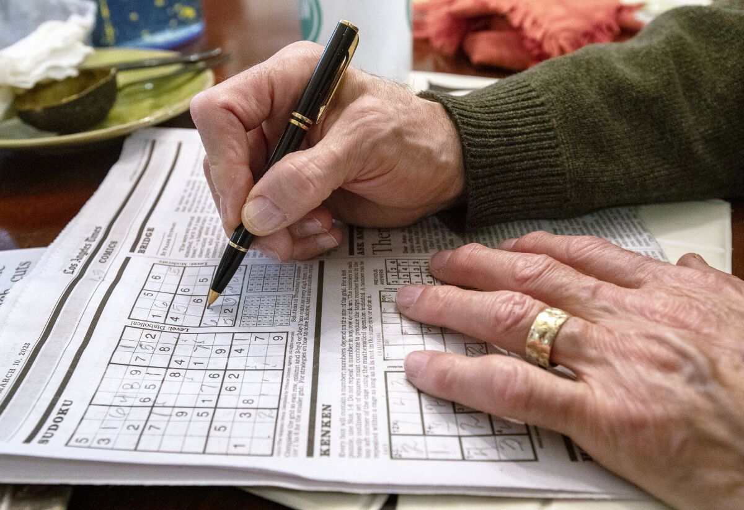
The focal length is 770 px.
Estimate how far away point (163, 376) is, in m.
0.297
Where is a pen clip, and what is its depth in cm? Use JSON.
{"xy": [339, 73], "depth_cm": 32.9}
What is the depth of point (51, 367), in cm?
30.0
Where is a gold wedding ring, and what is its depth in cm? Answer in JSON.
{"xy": [544, 335], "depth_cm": 28.8}
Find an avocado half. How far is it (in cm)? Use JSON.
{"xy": [69, 101], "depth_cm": 42.6}
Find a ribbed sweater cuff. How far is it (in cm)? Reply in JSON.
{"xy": [508, 152], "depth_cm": 37.3}
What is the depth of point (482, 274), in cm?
32.8
